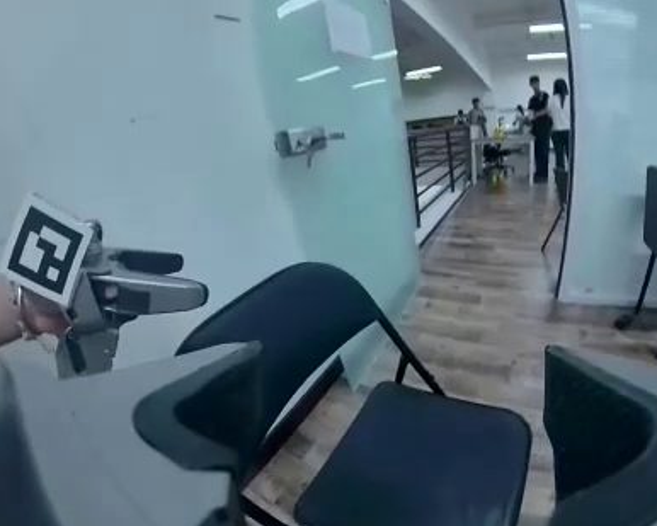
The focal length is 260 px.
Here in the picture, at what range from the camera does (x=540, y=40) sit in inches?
93.31

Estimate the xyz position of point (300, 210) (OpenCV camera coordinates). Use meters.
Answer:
(-0.103, -0.185, 0.923)

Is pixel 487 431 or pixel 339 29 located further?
pixel 339 29

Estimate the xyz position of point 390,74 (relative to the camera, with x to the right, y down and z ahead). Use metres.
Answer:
(0.265, -0.949, 1.060)

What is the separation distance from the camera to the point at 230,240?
755 millimetres

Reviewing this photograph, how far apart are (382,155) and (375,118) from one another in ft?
0.587

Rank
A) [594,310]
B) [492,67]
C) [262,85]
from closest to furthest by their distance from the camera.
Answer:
[262,85] < [594,310] < [492,67]

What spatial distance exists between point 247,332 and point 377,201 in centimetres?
89.6

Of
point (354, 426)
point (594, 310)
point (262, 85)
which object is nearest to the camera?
point (354, 426)

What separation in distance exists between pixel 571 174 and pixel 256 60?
4.602 ft

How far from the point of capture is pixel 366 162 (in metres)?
1.047

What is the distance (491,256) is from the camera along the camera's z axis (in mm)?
1730

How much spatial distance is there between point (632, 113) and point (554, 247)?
1.299m

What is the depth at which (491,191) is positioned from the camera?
3129 mm

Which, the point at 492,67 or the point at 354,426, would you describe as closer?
the point at 354,426

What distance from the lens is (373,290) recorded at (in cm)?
122.8

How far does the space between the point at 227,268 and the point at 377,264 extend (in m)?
0.695

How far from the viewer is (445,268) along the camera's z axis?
177.2cm

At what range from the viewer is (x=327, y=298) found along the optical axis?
1.694 feet

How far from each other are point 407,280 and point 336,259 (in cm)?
65.1

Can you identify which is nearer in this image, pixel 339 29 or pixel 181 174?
pixel 181 174

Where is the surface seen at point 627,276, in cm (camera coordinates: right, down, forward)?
(152.4, 14.3, 77.7)

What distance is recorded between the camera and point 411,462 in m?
0.461
